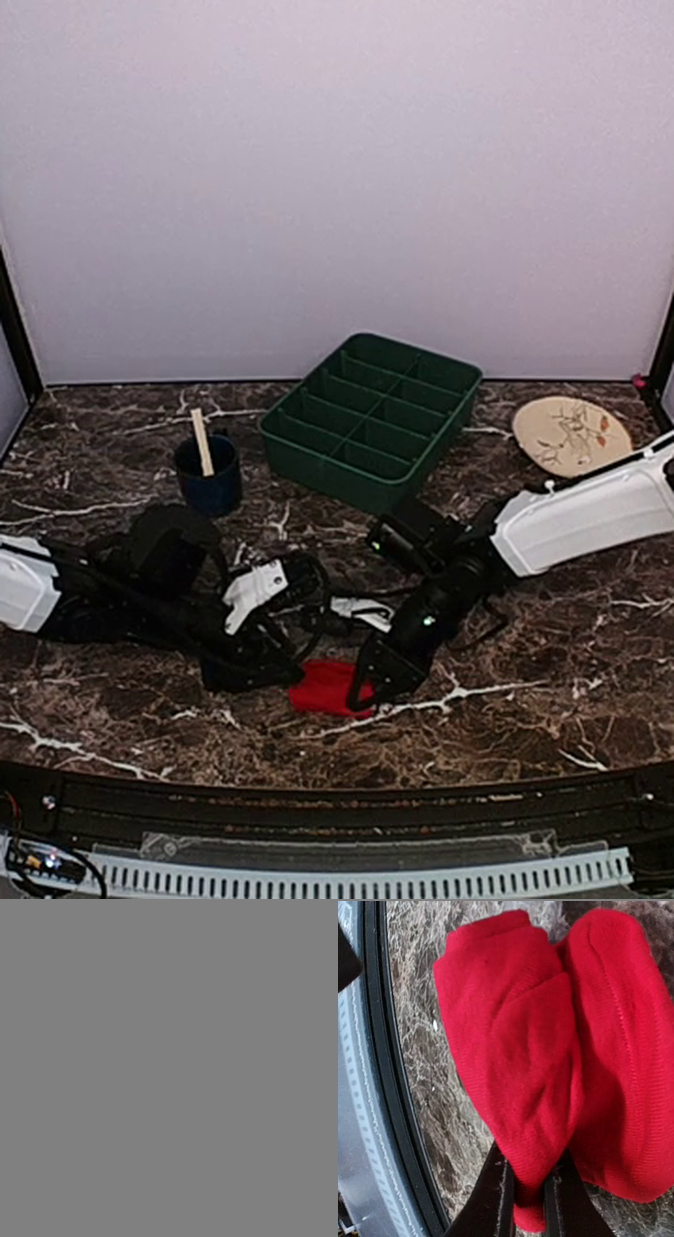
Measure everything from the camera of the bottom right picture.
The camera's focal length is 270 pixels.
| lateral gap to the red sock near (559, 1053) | 0.6 cm right. |
